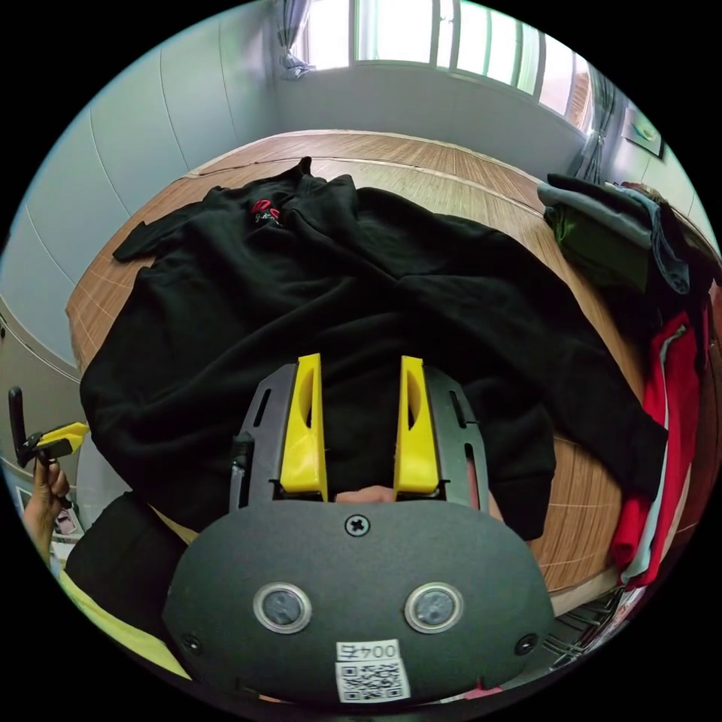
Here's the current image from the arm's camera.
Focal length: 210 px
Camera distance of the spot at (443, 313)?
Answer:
The image puts the spot at (443, 313) at a depth of 177 mm.
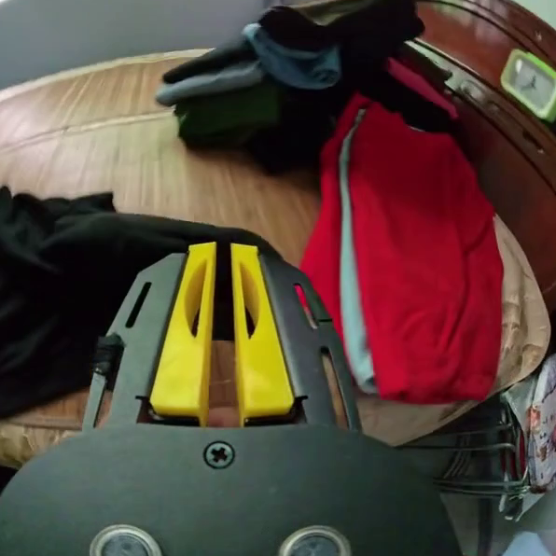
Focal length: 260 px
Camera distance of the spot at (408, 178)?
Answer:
The image puts the spot at (408, 178) at a depth of 557 mm.
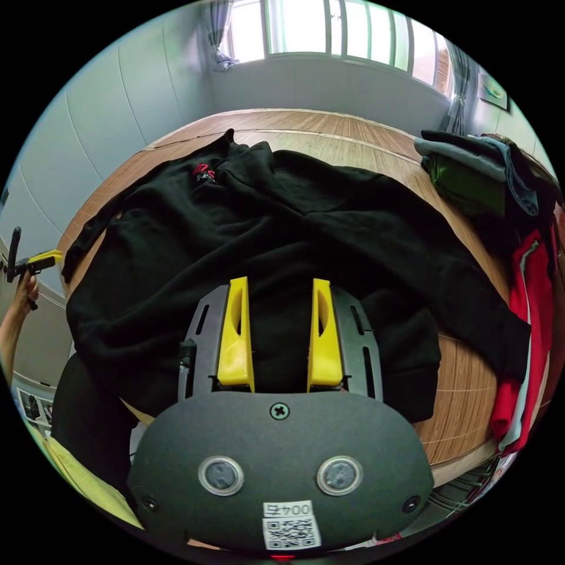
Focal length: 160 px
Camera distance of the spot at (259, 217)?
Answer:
The image puts the spot at (259, 217) at a depth of 216 mm.
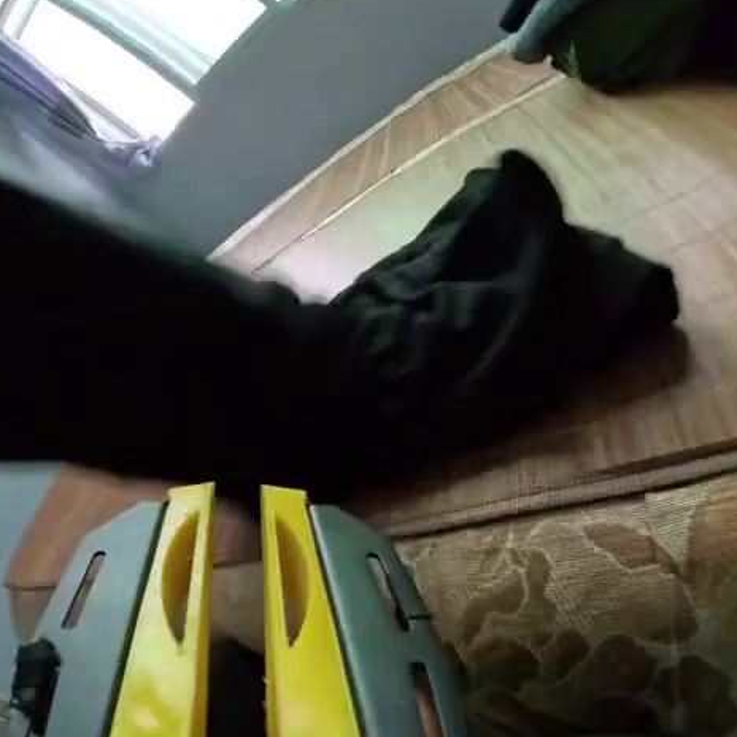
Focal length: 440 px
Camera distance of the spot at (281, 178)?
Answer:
The image puts the spot at (281, 178) at a depth of 2649 mm.
